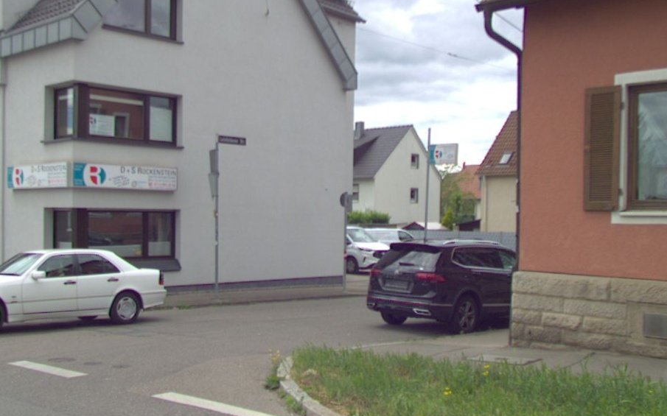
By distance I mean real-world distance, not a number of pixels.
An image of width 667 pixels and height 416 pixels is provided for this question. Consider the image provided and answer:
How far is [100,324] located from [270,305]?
5.94 m

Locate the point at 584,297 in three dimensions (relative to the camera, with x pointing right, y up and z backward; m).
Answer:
(3.14, -1.11, -9.55)

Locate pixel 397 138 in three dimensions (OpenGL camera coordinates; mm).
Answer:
(4831, 5224, -57595)

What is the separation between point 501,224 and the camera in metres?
43.6

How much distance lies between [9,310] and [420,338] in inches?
270

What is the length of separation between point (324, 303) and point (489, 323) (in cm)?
510

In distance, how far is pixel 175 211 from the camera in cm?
1961

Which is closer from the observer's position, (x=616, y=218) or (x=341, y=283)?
(x=616, y=218)

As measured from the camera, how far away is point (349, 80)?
2400cm

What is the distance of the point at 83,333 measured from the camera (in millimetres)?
11210

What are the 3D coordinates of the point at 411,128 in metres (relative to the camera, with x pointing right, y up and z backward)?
(5.99, 6.00, -58.43)

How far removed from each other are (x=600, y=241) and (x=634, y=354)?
1.42 m

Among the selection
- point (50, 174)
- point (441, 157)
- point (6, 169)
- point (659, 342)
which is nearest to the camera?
point (659, 342)

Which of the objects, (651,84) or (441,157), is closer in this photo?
(651,84)

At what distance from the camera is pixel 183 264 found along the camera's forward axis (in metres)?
19.6

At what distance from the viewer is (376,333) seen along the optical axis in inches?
479

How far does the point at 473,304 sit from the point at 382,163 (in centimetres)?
4242

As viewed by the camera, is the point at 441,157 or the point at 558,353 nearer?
the point at 558,353

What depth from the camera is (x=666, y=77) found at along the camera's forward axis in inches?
362

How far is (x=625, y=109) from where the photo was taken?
9366 mm

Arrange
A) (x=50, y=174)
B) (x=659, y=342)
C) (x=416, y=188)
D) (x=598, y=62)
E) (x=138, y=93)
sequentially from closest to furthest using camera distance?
(x=659, y=342) < (x=598, y=62) < (x=50, y=174) < (x=138, y=93) < (x=416, y=188)

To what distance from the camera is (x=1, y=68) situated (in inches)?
758

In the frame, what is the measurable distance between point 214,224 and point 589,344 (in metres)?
12.7
